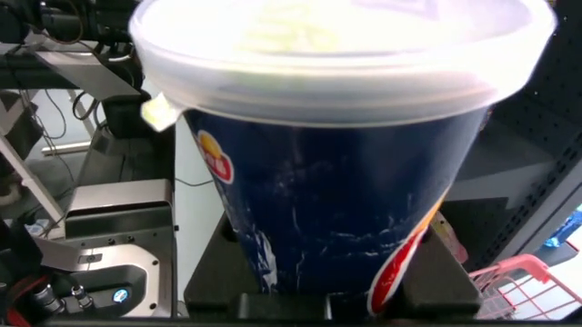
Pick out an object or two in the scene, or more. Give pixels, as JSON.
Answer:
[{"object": "translucent white plastic lid", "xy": [346, 54]}]

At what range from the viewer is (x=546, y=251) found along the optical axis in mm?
638
